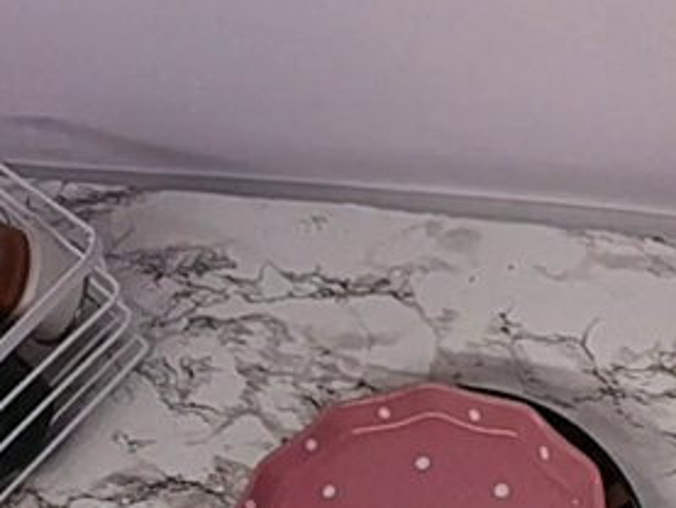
How far from the camera would you say point 538,506 is? No need to be exact. 37 centimetres.
Point 464,462 from point 257,487, distance? No need to be exact. 11 centimetres.
What's the distance from my viewpoint to point 508,316? No need to be exact. 48 centimetres.
depth from camera for point 130,245
No need to be exact. 66 centimetres.
Let me know the depth of point 257,487. No need to be exact. 42 centimetres.
Could you estimate how far point 189,145 is from the camera? No need to be exact. 68 centimetres.
